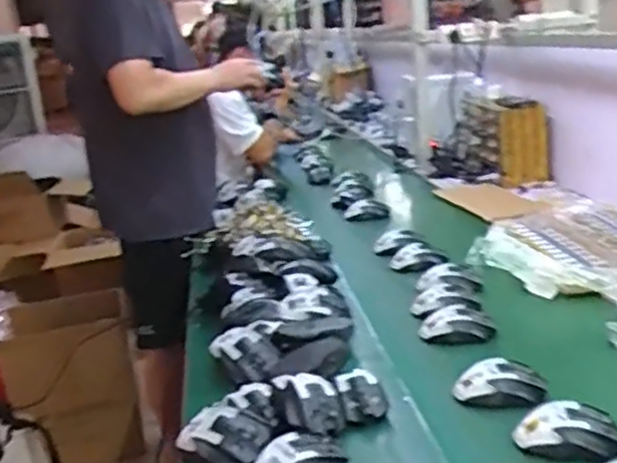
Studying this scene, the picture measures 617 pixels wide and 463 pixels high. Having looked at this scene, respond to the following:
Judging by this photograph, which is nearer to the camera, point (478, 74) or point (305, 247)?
point (305, 247)

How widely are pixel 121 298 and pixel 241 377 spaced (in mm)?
1532

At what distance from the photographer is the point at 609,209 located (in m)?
1.537

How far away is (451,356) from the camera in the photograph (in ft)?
3.557

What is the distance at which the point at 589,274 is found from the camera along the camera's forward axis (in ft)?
4.002

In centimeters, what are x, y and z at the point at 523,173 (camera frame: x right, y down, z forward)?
(59.9, -16.2, 200.5)

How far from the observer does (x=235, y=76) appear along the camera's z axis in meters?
1.612

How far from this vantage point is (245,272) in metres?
1.350

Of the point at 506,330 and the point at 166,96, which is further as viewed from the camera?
the point at 166,96

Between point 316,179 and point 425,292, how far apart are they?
111.3 cm

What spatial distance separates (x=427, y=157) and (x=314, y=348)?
1.408m

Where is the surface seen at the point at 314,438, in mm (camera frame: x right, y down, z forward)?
(7, 235, 815)

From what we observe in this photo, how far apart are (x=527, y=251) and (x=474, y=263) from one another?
12.0cm

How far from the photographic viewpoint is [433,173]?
227.6 centimetres

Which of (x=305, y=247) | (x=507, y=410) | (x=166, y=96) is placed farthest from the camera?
(x=166, y=96)

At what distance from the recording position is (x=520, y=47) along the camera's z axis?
2.121m

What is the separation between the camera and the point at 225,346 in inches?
41.23

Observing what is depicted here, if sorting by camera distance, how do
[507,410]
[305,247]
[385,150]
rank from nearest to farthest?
[507,410] < [305,247] < [385,150]

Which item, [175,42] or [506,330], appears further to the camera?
[175,42]

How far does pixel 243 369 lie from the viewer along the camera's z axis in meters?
1.009

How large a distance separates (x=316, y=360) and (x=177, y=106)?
0.831m

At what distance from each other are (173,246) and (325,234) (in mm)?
386

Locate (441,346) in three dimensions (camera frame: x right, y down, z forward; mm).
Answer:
(206, 178, 1108)
